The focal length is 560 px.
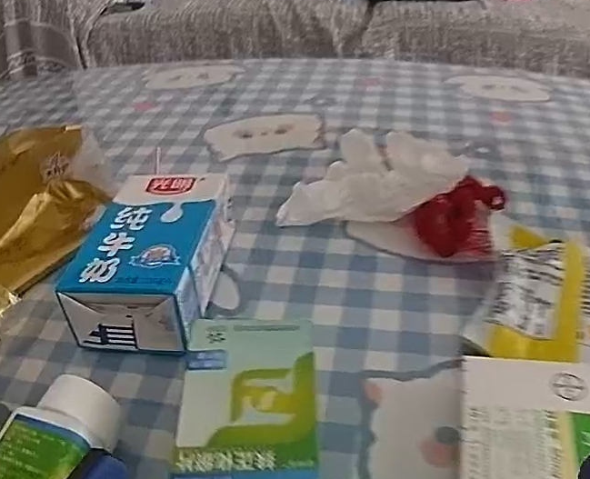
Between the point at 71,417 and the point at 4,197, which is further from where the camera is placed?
the point at 4,197

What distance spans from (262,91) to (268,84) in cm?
1.8

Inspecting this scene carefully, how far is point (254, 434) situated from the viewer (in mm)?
174

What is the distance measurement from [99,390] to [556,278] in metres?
0.23

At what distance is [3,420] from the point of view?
241 millimetres

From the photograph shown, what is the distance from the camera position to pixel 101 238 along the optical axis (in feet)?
0.93

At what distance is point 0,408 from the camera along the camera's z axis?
247mm

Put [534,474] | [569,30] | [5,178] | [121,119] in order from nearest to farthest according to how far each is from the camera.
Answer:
[534,474], [5,178], [121,119], [569,30]

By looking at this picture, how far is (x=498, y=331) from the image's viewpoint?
25.2cm

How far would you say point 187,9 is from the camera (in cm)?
113.6

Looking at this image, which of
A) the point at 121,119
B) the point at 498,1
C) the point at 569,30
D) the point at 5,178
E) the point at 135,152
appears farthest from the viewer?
the point at 498,1

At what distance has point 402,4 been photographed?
108.6 cm

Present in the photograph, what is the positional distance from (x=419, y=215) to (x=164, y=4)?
1105 mm

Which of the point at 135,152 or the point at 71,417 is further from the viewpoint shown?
the point at 135,152

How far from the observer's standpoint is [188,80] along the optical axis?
1.967 feet

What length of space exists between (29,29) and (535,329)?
129.7 centimetres

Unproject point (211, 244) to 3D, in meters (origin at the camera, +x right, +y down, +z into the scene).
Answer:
(-0.045, 0.002, 0.299)

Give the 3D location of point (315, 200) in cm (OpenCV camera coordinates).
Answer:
(1.2, -2.4, 34.8)

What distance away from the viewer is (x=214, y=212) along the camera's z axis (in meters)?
0.30

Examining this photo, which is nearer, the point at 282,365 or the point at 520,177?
the point at 282,365

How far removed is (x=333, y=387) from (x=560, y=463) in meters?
0.11

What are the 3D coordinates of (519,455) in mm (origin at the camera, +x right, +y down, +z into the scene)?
(82, 79, 183)

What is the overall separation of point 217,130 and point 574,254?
316 millimetres
